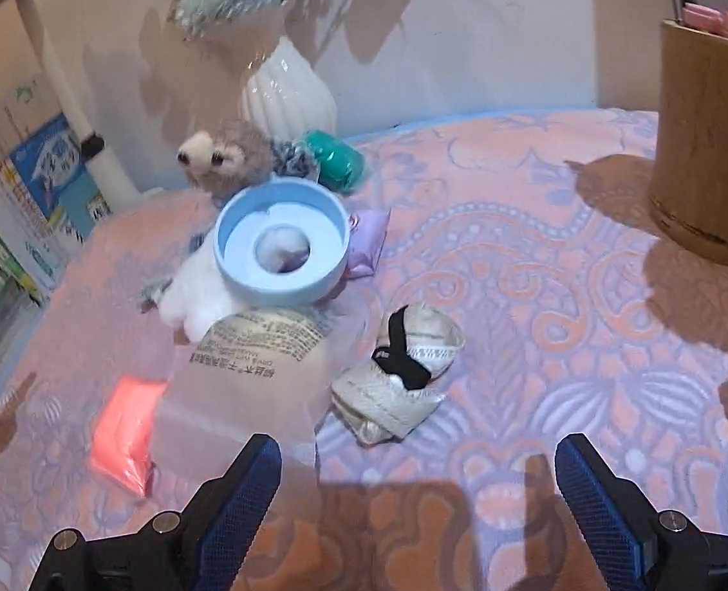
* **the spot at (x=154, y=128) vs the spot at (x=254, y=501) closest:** The spot at (x=254, y=501).
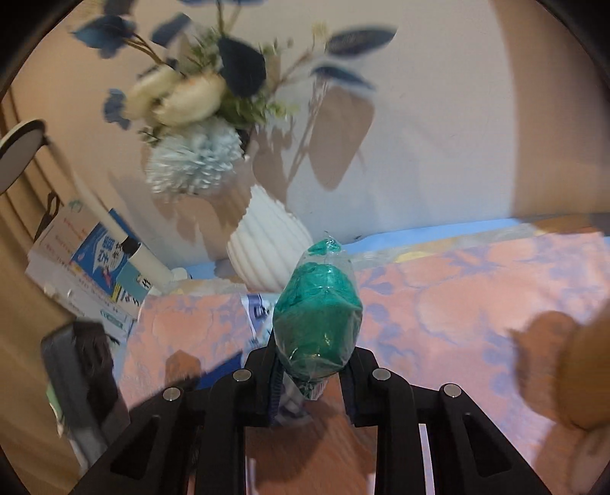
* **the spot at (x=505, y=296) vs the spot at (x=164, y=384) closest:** The spot at (x=505, y=296).
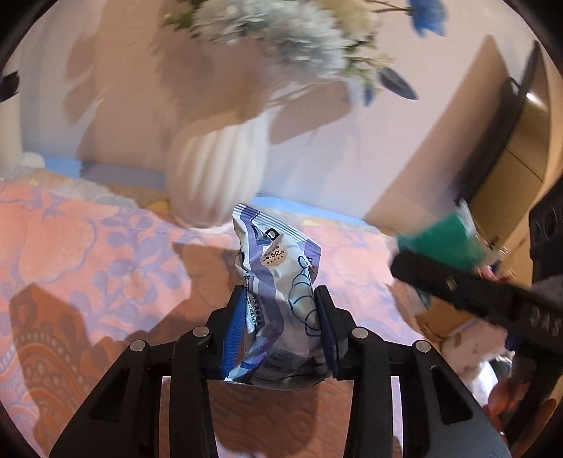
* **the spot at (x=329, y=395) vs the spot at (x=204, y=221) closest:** The spot at (x=329, y=395).
